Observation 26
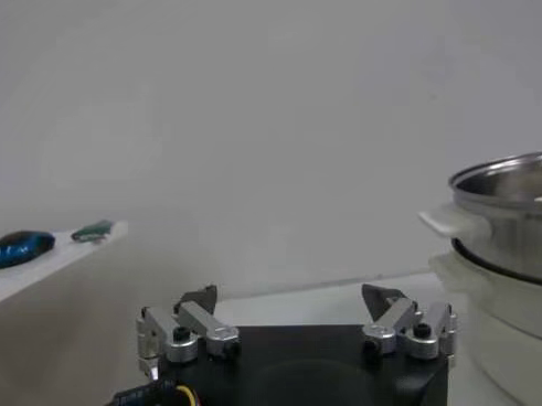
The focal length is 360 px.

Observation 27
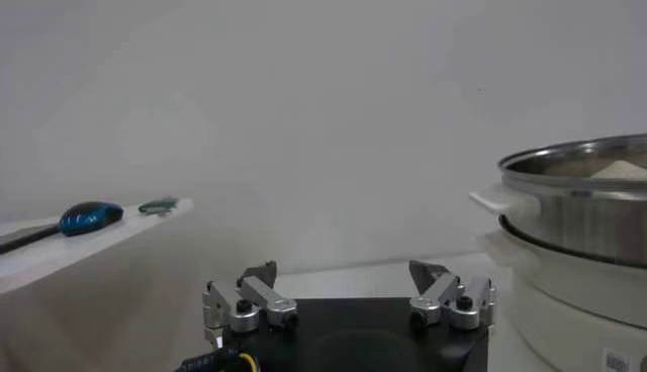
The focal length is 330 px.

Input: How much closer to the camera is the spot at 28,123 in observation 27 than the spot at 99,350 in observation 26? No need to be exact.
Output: 13 cm.
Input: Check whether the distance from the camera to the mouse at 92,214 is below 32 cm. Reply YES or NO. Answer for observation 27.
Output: NO.
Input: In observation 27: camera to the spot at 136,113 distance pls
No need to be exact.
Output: 68 cm.
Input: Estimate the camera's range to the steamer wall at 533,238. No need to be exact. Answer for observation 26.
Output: 30 cm.
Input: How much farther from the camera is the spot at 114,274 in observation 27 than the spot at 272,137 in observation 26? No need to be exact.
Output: 11 cm.
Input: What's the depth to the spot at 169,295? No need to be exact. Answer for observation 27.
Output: 79 cm.
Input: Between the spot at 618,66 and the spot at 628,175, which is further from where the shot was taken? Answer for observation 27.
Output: The spot at 618,66.
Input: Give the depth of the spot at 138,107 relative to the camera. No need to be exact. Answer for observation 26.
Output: 68 cm.
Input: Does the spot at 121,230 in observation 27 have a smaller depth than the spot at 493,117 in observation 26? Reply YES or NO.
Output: YES.
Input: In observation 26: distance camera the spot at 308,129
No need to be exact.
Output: 66 cm.
